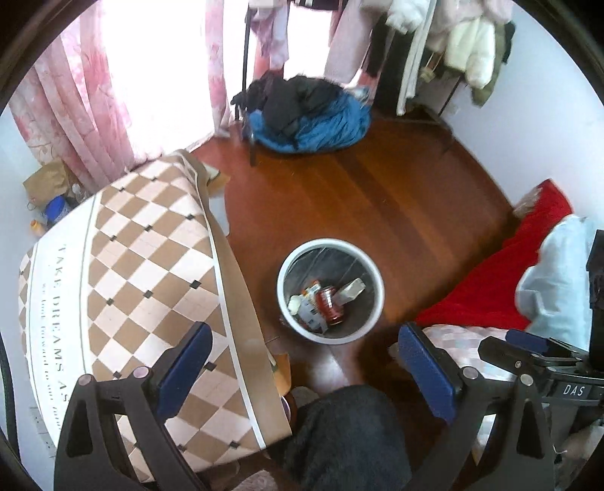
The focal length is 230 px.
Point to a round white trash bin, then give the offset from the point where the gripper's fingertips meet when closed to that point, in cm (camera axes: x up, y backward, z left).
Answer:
(298,264), offset (1.6, -42.4, 1.2)

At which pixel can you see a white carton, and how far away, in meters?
[350,288], 0.576 meters

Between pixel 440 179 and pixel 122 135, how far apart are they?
166.2 cm

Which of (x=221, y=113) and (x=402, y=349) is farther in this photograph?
(x=221, y=113)

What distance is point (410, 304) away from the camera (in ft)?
2.619

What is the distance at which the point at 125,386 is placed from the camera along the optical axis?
56 mm

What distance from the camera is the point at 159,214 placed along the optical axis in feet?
1.132

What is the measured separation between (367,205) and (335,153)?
1.105 feet

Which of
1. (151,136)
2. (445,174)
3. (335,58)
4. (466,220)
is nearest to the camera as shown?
(335,58)

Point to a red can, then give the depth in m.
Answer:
(329, 303), 0.652 m

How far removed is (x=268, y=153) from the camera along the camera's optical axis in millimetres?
1015

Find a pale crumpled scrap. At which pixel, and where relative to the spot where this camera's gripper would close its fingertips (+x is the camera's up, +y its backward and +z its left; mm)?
[294,302], offset (-96, -525, 25)

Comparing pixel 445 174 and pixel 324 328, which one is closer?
pixel 324 328

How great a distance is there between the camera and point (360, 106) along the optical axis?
0.893 metres

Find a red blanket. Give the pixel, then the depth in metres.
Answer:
(502, 272), 0.520 metres

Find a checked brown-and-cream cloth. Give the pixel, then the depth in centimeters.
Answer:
[144,287], 29.3 centimeters

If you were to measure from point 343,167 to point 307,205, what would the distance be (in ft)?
0.991

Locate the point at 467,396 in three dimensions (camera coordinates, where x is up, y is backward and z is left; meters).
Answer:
(-0.048, -0.054, -0.057)

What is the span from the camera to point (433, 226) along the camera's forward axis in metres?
0.971

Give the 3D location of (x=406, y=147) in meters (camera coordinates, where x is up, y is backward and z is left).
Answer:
(0.665, -1.200, -0.626)

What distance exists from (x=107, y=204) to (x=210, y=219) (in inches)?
9.45

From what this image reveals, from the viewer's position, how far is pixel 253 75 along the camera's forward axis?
85.7 cm

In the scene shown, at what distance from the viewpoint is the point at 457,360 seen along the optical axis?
1.058 feet
